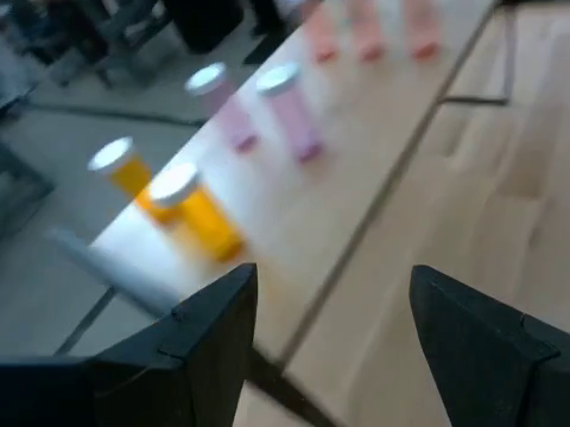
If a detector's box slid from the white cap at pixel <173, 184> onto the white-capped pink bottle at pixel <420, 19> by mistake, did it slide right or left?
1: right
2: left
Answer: 1
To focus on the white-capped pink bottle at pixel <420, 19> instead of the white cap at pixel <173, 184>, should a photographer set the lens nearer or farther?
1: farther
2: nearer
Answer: 1
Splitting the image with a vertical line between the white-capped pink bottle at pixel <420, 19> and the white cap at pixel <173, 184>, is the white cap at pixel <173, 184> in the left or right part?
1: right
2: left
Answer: 2
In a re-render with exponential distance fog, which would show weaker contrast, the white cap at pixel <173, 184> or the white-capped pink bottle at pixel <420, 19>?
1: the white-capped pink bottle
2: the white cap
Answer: 1
